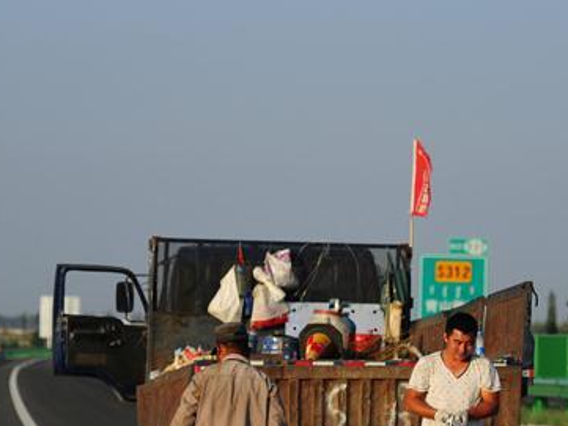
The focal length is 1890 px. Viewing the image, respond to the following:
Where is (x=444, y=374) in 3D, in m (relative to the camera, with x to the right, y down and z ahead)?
(1.12, 1.13, 13.10)

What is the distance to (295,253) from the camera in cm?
1997

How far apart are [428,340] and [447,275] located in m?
22.5

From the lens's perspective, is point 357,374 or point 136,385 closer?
point 357,374

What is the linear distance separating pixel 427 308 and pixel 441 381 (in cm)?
3157

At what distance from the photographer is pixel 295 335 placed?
19.5m

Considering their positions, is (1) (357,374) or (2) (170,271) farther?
(2) (170,271)

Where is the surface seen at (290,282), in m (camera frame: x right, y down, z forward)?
(0.07, 0.72, 19.57)

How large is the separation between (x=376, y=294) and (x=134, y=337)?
8.95 feet

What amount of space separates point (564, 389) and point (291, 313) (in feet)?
62.2

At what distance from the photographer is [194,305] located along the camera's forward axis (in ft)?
64.4

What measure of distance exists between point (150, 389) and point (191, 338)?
6.79 ft

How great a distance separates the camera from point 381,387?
16.4m

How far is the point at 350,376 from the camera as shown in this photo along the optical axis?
16.4 meters

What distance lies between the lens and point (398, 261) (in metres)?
20.3

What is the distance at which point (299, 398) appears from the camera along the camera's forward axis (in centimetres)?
1626

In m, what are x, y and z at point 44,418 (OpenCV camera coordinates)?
(-5.12, 4.41, 40.48)

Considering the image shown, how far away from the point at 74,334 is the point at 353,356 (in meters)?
3.40

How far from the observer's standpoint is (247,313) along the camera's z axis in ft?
63.9

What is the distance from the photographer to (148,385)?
57.8 ft
